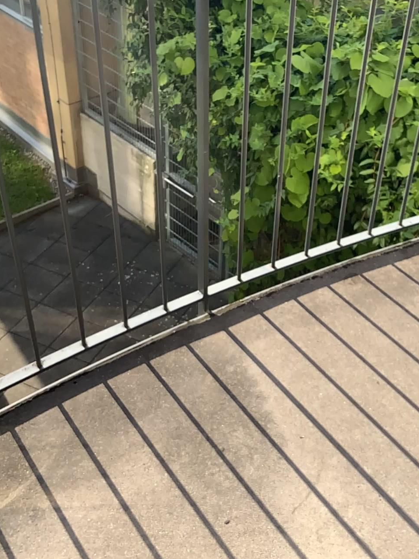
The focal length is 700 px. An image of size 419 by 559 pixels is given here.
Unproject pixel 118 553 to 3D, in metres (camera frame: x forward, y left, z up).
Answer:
(1.51, 0.19, -0.58)

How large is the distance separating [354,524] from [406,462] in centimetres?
23

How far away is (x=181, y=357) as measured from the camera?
1950 millimetres

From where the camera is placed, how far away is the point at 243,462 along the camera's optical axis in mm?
1690

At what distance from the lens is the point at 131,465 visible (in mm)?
1674

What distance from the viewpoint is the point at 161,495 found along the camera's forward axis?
1.62m

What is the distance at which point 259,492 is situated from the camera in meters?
1.63

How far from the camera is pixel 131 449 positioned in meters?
1.71

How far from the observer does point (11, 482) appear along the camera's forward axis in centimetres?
164

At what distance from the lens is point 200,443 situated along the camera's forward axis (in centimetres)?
173

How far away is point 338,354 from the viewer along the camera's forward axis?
1.97 m

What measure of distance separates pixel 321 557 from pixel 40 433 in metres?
0.73

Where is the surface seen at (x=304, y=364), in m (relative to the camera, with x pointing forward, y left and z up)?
(1.94, -0.26, -0.24)

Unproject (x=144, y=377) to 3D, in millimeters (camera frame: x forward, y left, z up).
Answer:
(1884, 171, -261)
